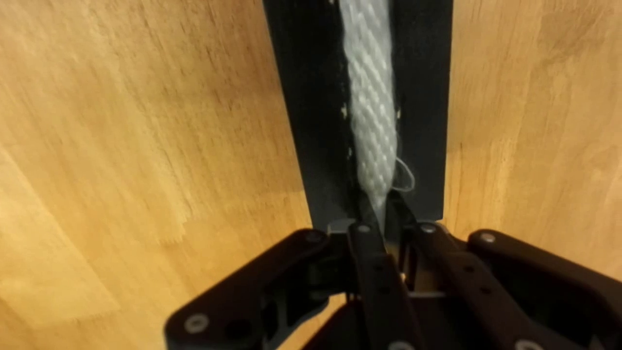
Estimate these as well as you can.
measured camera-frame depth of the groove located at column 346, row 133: 15.5 cm
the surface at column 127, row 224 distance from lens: 24.1 cm
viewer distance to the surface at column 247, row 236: 25.5 cm
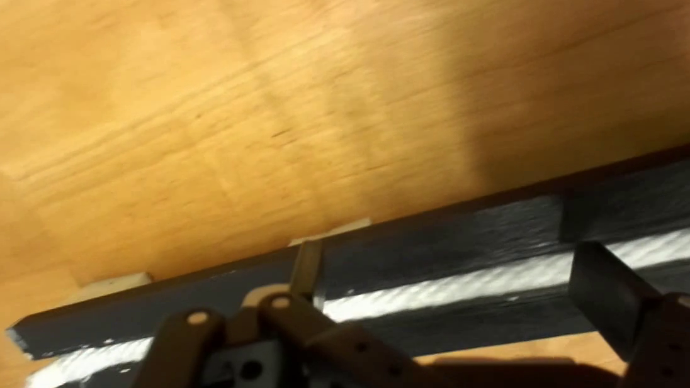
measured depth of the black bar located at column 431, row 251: 19.2 cm
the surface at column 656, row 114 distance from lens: 19.9 cm
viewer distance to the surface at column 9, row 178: 31.7 cm
